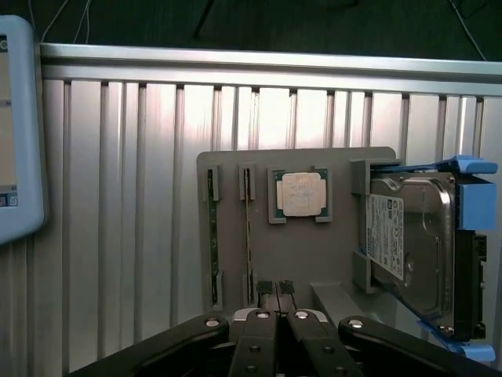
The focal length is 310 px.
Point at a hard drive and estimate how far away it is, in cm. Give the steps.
Location: (426, 261)
Opposite edges: (425, 173), (425, 321)
Size in the image = 321 - 173 = 148 px
True size ≈ 9.9 cm
Distance from the camera = focal length × true size / size in the image = 310 × 9.9 / 148 = 20.7 cm
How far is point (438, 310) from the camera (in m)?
0.189
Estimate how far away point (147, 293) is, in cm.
33.4
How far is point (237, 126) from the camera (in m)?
0.327
